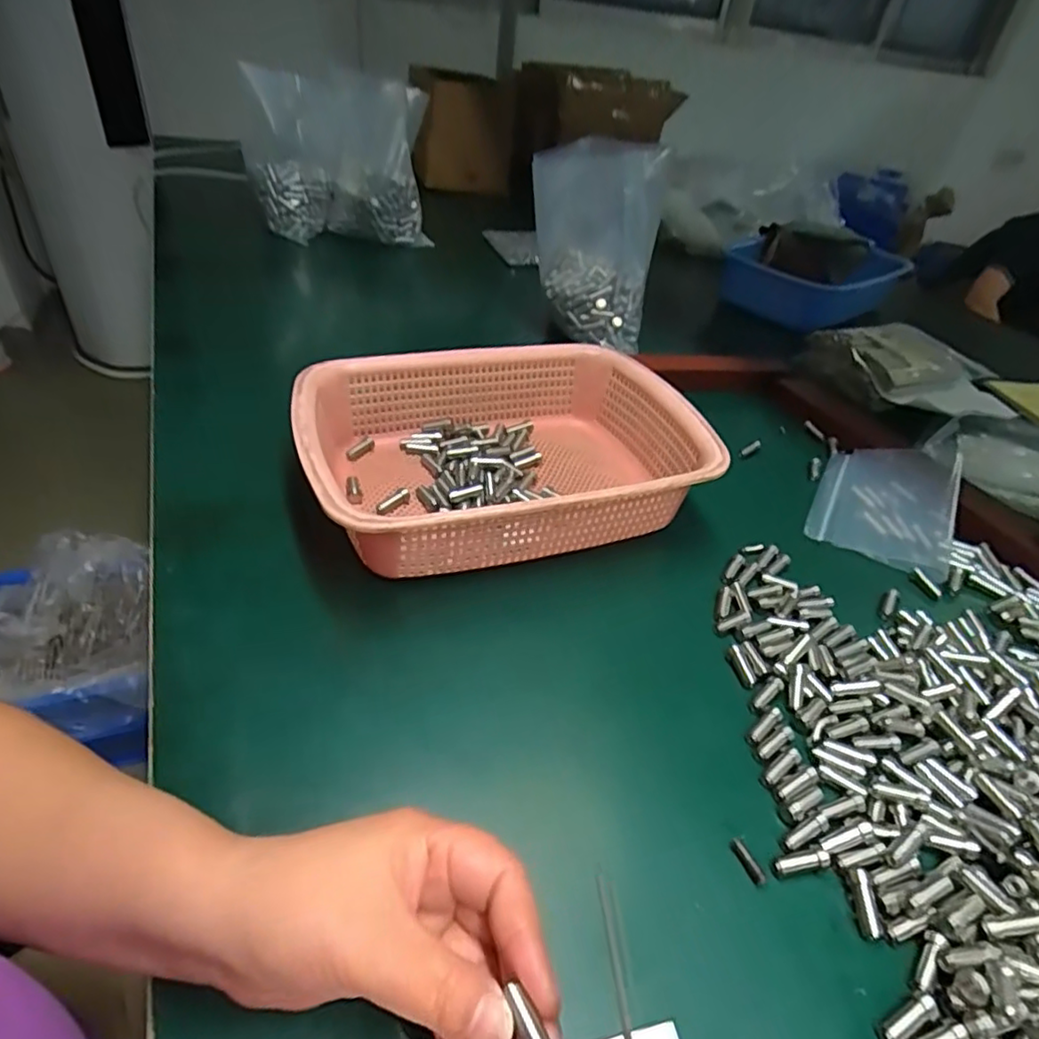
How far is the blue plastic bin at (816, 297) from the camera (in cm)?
102.2
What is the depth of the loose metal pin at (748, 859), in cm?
30.3
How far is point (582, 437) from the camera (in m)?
0.45
